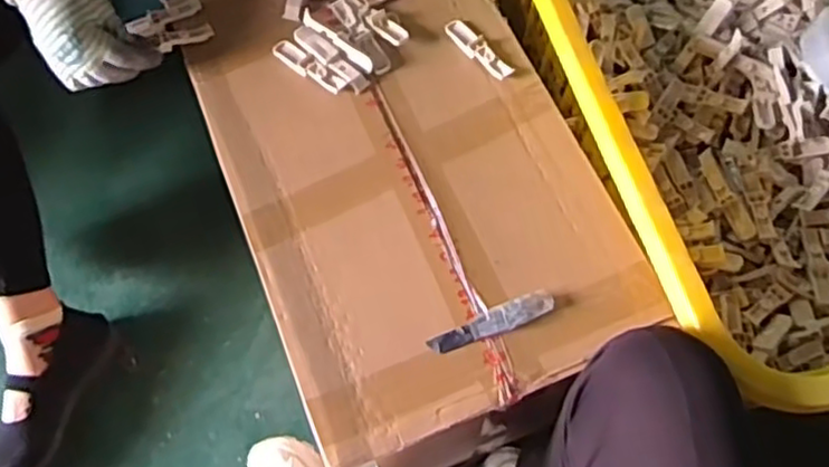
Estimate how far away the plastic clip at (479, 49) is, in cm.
83.9
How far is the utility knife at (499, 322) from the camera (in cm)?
69.1
